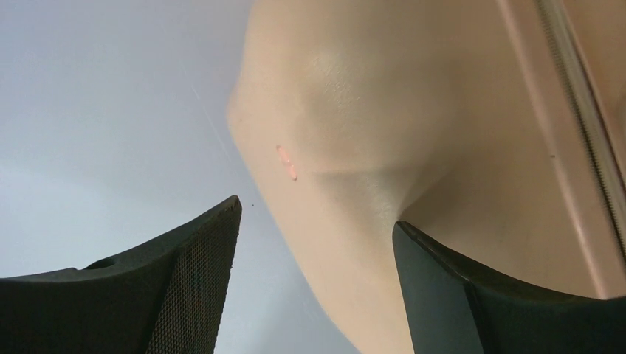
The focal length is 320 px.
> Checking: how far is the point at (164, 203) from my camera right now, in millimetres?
Roughly 527 millimetres
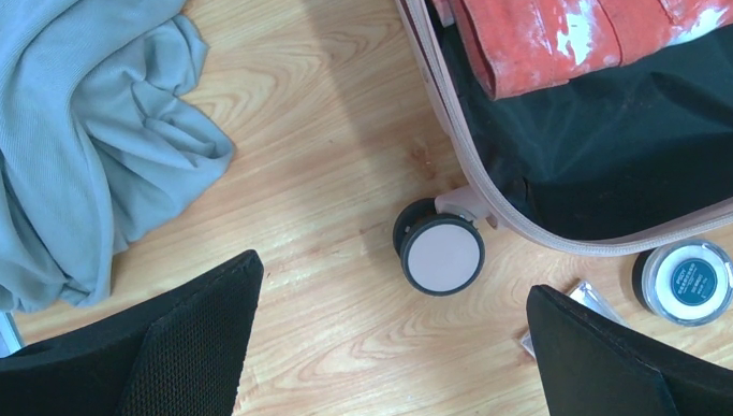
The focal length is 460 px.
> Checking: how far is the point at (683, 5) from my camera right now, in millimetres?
Roughly 287 millimetres
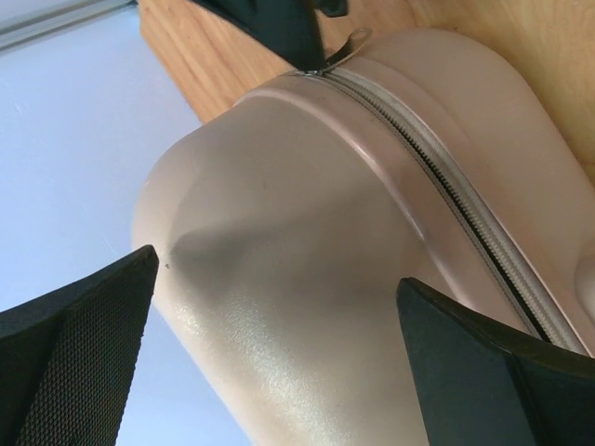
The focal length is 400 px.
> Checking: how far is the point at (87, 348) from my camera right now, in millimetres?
Roughly 91 millimetres
